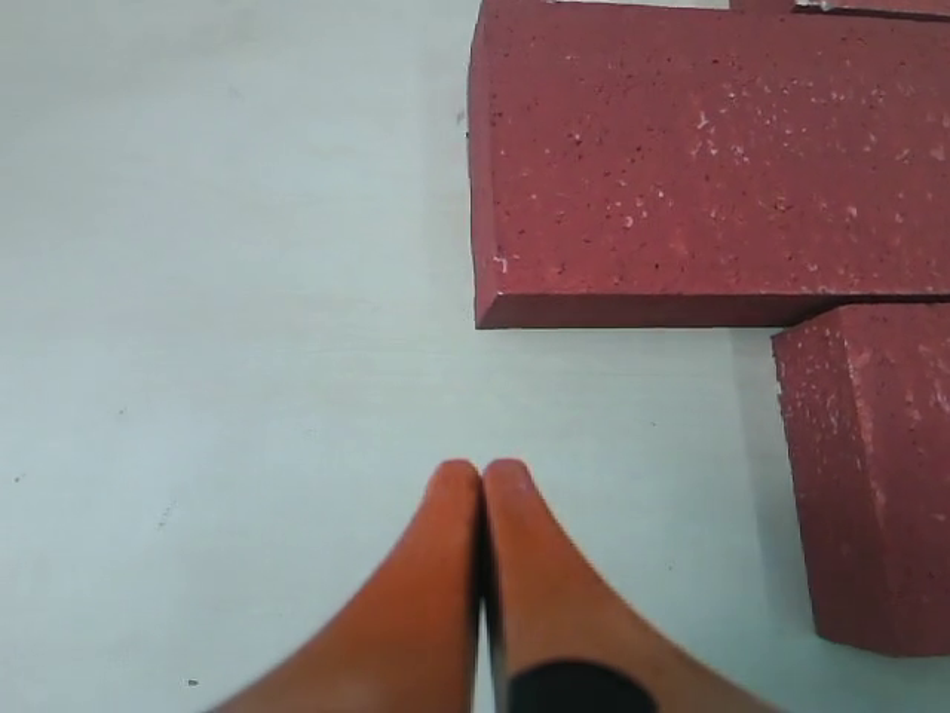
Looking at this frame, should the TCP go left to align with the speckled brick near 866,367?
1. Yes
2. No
2
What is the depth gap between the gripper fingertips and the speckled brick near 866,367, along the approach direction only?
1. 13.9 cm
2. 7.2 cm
1
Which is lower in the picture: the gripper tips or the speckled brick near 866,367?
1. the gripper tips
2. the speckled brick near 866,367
1
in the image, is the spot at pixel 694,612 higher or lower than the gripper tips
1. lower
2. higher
1
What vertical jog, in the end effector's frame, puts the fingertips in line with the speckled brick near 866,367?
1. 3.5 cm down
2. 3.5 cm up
1
